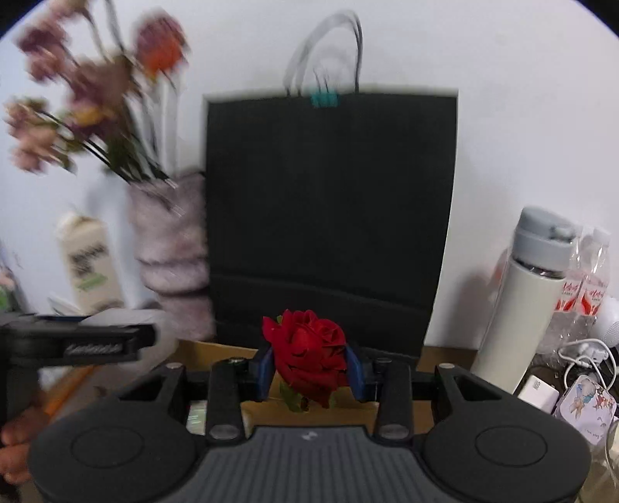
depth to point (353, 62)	10.6 inches
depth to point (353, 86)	11.2 inches
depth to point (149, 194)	11.2 inches
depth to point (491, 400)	2.4 inches
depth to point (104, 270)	12.2 inches
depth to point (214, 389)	3.0 inches
